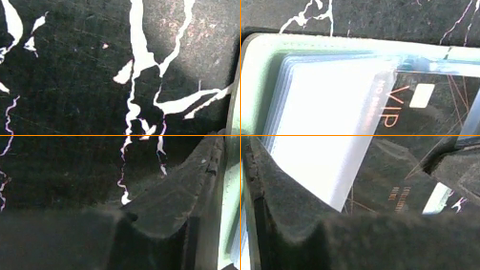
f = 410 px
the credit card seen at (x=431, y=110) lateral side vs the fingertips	Right
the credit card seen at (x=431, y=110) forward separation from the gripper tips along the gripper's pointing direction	28 mm
